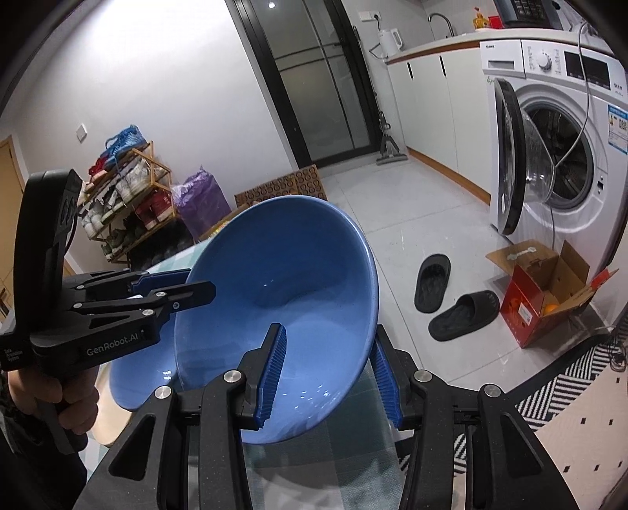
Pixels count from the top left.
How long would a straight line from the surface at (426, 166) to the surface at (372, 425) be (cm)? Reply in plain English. Between the surface at (426, 166) and the surface at (372, 425), the distance is 185.4 centimetres.
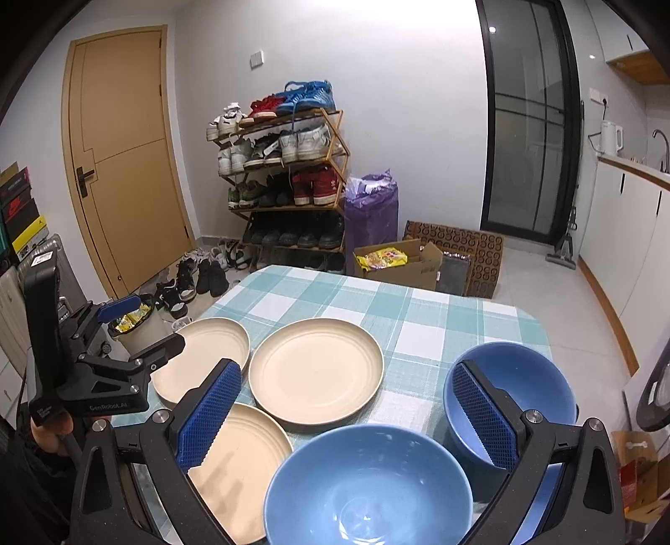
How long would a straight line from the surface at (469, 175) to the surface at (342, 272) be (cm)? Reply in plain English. Between the surface at (469, 175) and the surface at (342, 272), the distance is 77.0 centimetres.
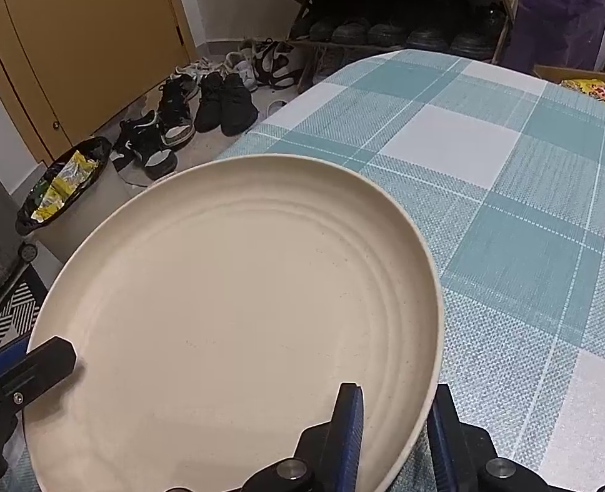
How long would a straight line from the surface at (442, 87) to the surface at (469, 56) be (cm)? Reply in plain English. Between the surface at (442, 87) and the surface at (469, 56), the distance is 63.0 centimetres.
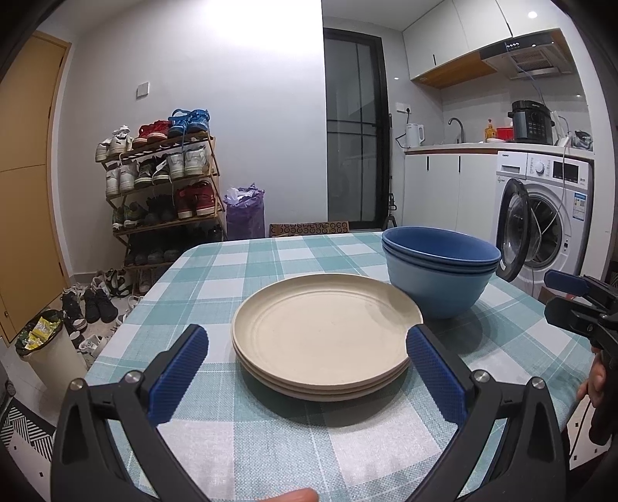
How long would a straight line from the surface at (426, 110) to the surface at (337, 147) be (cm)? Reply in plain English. Between the surface at (426, 110) and the surface at (337, 147), the distance is 111.6 centimetres.
